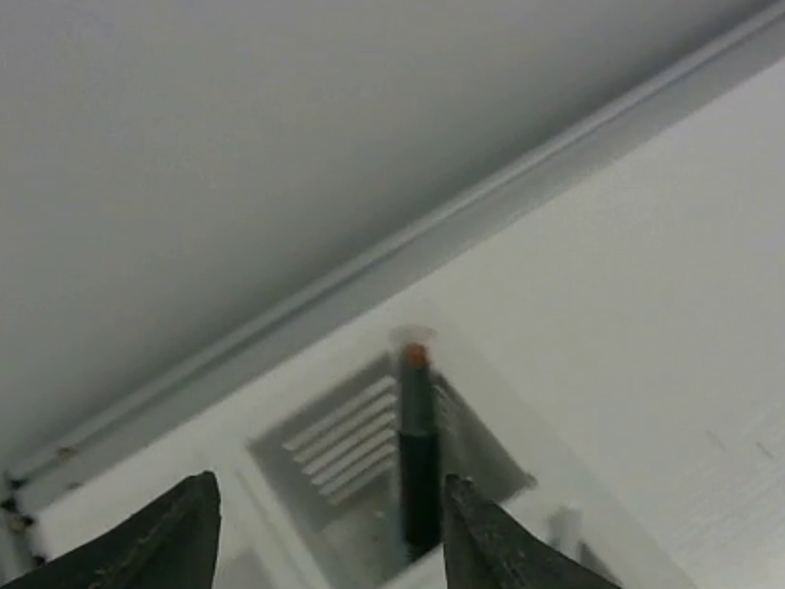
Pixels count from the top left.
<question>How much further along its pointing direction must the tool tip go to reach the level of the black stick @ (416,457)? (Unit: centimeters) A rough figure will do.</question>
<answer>8 cm</answer>
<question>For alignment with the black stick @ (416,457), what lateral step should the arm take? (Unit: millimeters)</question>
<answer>27 mm to the right</answer>
